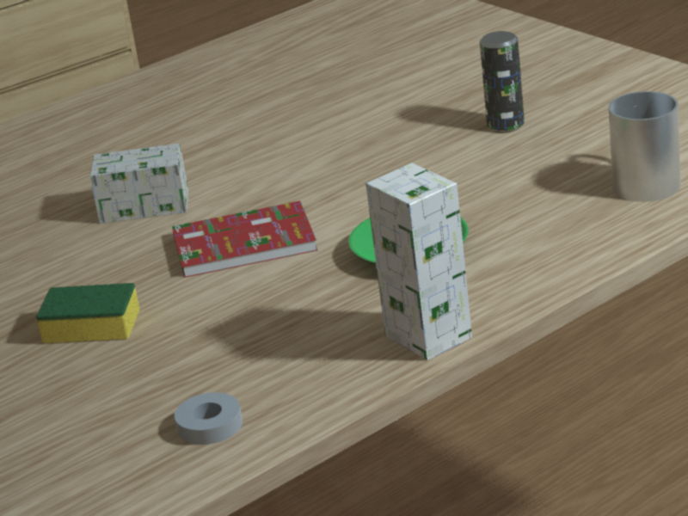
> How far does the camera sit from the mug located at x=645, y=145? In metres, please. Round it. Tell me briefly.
2.1 metres.
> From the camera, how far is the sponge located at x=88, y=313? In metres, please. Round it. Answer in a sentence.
I'd estimate 2.0 metres.
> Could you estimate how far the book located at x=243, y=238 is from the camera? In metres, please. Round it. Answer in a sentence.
It's roughly 2.2 metres from the lens.
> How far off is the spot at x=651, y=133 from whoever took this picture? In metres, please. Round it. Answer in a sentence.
It's roughly 2.1 metres from the lens.
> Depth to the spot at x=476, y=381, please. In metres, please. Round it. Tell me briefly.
3.4 metres from the camera.
